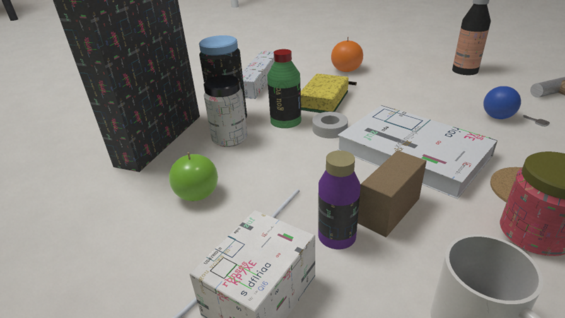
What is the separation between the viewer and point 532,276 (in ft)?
1.042

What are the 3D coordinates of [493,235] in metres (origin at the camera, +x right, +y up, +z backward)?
(0.247, -0.090, -0.448)

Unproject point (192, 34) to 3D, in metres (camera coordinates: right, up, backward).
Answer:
(-0.285, 0.393, -1.207)

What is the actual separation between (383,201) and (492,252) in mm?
118

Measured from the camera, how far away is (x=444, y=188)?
512 mm

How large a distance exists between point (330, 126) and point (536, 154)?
0.303 m

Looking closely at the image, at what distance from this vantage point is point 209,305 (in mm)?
354

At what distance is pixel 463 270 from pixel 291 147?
12.90 inches

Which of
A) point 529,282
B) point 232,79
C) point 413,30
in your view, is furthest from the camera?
point 413,30

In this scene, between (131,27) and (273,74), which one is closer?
(131,27)

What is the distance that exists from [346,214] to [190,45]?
866mm

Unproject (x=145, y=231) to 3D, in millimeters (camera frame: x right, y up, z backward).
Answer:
(-172, -91, -482)

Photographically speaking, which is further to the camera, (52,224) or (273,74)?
(273,74)

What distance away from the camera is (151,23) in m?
0.564

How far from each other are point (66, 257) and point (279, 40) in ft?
2.750

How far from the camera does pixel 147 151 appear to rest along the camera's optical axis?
1.966 ft

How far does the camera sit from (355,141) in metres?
0.581

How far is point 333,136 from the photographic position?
25.34 inches

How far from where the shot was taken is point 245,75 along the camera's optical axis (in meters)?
0.797

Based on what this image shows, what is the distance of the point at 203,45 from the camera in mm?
620

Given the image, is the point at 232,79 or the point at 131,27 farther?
the point at 232,79

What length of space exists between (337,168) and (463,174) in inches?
8.41

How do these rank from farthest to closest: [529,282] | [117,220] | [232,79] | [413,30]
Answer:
[413,30], [232,79], [117,220], [529,282]
